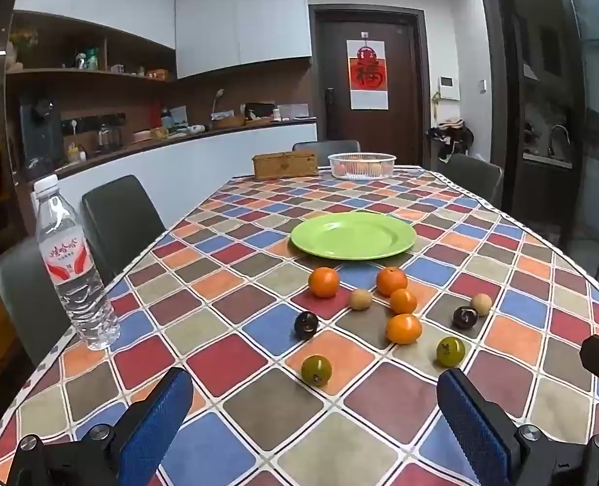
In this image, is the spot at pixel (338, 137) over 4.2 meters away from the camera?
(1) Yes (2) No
(2) No
